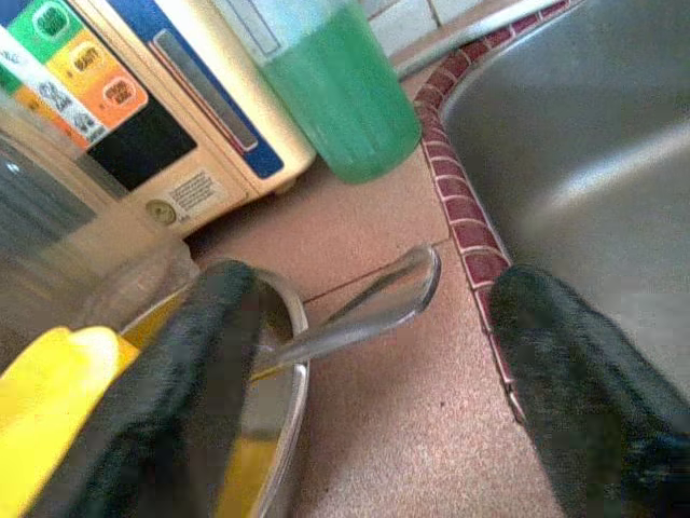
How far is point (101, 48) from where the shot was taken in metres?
0.206

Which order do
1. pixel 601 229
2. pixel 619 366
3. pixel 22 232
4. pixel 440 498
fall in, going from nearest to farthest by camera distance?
pixel 619 366 < pixel 440 498 < pixel 22 232 < pixel 601 229

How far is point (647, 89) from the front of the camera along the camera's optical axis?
0.999 feet

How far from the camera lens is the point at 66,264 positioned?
241 millimetres

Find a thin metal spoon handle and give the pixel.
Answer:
[361,313]

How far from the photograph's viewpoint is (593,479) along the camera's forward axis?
64 millimetres

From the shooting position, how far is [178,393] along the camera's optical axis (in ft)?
0.197

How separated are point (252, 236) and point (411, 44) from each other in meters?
0.222

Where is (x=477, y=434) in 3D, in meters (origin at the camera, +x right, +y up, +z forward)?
(0.034, -0.046, 0.115)

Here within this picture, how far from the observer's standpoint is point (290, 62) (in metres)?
0.204

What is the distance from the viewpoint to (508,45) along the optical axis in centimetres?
28.8

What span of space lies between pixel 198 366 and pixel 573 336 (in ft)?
0.195

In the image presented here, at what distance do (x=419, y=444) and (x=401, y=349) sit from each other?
3.5 cm

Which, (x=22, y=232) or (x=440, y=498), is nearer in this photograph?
(x=440, y=498)

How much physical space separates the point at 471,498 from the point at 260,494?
2.11 inches

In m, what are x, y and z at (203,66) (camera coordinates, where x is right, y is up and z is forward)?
(-0.072, 0.096, 0.212)

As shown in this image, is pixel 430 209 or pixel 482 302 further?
pixel 430 209

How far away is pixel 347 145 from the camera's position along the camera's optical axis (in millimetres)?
231
